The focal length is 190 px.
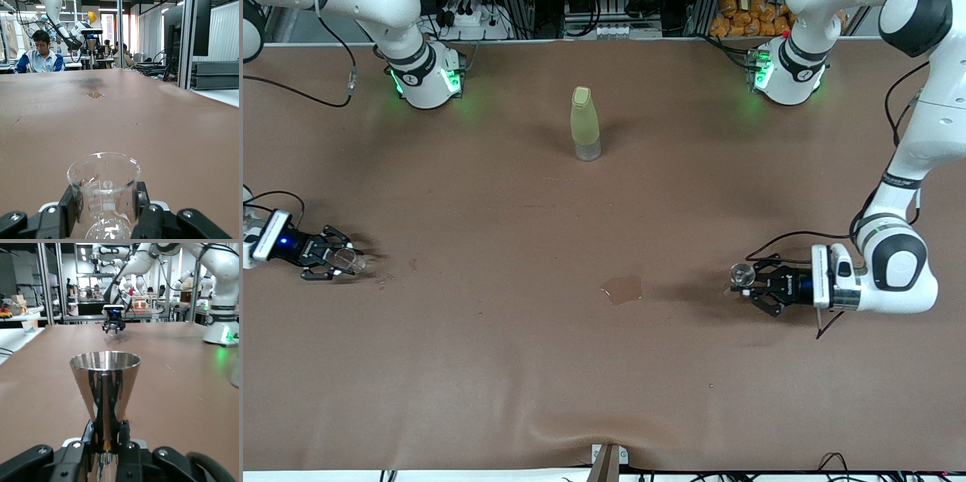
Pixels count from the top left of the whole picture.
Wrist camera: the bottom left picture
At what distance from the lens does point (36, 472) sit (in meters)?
0.10

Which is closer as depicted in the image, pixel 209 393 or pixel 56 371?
pixel 209 393

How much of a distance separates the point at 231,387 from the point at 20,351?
87.0 cm

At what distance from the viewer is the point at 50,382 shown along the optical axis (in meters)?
0.60

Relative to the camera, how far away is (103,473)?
12.8 cm

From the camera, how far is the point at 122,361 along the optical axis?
0.471 feet

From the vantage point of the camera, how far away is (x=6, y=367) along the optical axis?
0.72m

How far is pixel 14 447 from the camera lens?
35.0 cm

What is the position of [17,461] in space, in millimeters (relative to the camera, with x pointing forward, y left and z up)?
(100, 54, -52)

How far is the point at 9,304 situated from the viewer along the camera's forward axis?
2.12 metres

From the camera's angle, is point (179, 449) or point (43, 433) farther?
point (43, 433)

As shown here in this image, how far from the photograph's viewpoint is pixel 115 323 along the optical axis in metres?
1.06

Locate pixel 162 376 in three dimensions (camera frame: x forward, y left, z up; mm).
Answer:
(631, -139, -45)

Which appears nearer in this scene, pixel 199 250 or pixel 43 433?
pixel 43 433

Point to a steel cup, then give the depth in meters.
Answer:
(104, 388), 0.109 meters

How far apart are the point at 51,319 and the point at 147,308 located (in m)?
1.34

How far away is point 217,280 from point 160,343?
39.5cm

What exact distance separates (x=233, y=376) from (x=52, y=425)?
510mm
